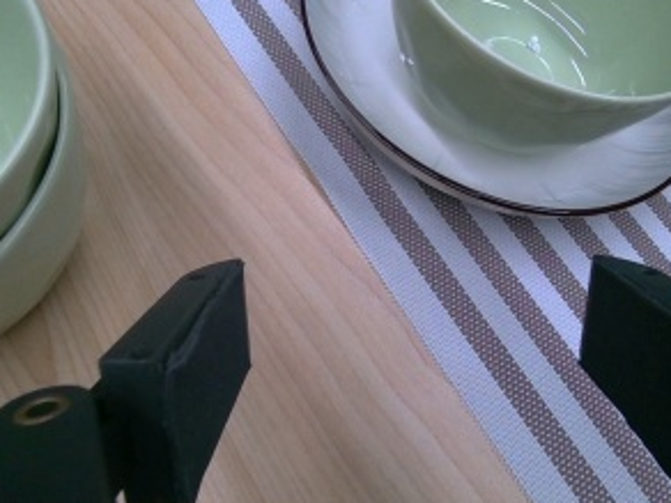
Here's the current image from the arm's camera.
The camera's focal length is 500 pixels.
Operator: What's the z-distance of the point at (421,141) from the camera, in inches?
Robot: Roughly 8.1 in.
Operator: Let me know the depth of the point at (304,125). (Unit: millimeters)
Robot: Roughly 211 mm.
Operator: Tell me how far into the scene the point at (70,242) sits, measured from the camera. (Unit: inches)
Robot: Roughly 5.9 in.
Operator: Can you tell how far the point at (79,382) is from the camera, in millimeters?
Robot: Roughly 165 mm.
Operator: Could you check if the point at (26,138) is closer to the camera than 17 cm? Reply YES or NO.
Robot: YES.
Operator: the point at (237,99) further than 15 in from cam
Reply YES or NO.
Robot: NO.
